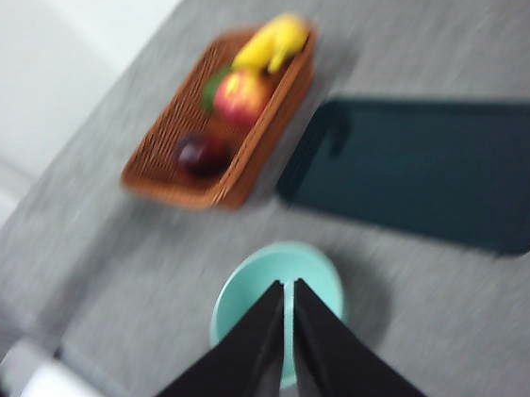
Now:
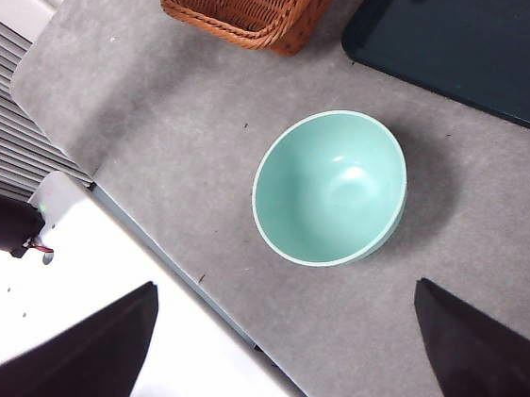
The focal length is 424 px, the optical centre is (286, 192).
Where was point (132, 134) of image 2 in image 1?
[95, 297]
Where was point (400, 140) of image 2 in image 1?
[336, 264]
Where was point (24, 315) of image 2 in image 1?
out of view
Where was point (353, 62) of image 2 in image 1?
[289, 206]
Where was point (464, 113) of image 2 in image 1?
[383, 232]
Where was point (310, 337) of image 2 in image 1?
out of view
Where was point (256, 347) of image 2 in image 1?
out of view
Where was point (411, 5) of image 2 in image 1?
[327, 158]
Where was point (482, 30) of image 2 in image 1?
[382, 170]
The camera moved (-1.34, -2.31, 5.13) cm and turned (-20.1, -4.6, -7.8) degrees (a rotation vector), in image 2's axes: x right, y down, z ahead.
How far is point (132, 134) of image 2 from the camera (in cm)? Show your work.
Match in image 1: (95, 297)
Lens distortion: small
Corrected for the turn = (95, 297) rotated by (20.1, 4.6, 7.8) degrees = (135, 122)
Shift in y = 122 - 134 = -12 px
Pixels from centre = 122 - 192 = -70 px
Depth = (focal length * move down - pixels from centre * move ahead) / shift = (424 * (-2.31) - (-70) * 5.13) / (-12) = (-979.44 - (-359.1)) / (-12) = -620.34 / (-12) = 51.7 cm
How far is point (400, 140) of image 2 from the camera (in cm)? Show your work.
Match in image 1: (336, 264)
Lens distortion: small
Corrected for the turn = (336, 264) rotated by (20.1, 4.6, 7.8) degrees = (371, 123)
Shift in x = 371 - 400 = -29 px
Pixels from centre = 371 - 286 = 85 px
Depth = (focal length * move right - pixels from centre * move ahead) / shift = (424 * (-1.34) - 85 * 5.13) / (-29) = (-568.16 - 436.05) / (-29) = -1004.21 / (-29) = 34.6 cm
